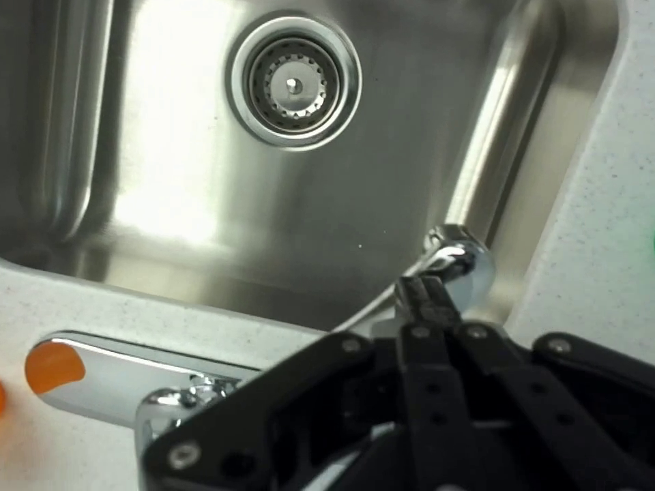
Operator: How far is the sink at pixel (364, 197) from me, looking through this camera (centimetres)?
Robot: 47.9 centimeters
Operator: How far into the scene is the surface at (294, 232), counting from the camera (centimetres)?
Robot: 48.6 centimeters
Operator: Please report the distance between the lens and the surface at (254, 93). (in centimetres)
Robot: 45.8 centimeters
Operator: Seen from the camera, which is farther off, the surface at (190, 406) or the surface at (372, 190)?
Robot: the surface at (372, 190)
